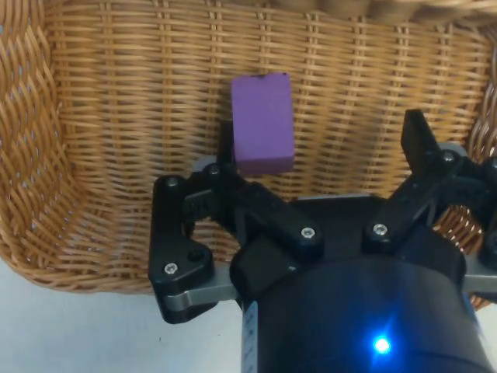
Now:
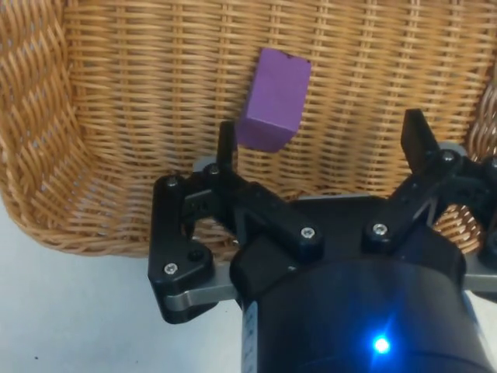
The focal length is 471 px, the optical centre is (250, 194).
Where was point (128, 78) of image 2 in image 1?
[118, 117]
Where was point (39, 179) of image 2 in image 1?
[29, 218]
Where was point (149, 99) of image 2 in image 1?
[139, 136]
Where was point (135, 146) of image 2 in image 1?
[125, 181]
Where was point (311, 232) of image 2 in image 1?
moved
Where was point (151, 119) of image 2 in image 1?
[141, 155]
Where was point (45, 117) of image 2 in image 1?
[35, 158]
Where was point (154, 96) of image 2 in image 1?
[144, 134]
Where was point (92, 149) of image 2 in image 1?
[82, 184]
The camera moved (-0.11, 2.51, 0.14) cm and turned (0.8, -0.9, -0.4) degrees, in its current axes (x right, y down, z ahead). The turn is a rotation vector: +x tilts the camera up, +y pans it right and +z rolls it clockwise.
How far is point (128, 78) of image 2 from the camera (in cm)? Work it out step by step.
In image 1: (118, 117)
Lens distortion: small
Without the rotation = (118, 117) rotated by (-0.8, 0.9, 0.4) degrees = (127, 123)
Disparity in y = 123 - 78 = 45 px
Pixels from centre = 123 - 194 = -71 px
Depth = (focal length * move down - pixels from centre * move ahead) / disparity = (471 * 2.51 - (-71) * 0.14) / 45 = (1182.21 - (-9.94)) / 45 = 1192.15 / 45 = 26.5 cm
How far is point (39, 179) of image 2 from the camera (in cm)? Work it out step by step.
In image 1: (29, 218)
Lens distortion: small
Without the rotation = (29, 218) rotated by (-0.8, 0.9, 0.4) degrees = (38, 223)
Disparity in y = 223 - 179 = 44 px
Pixels from centre = 223 - 194 = 29 px
Depth = (focal length * move down - pixels from centre * move ahead) / disparity = (471 * 2.51 - 29 * 0.14) / 44 = (1182.21 - 4.06) / 44 = 1178.15 / 44 = 26.8 cm
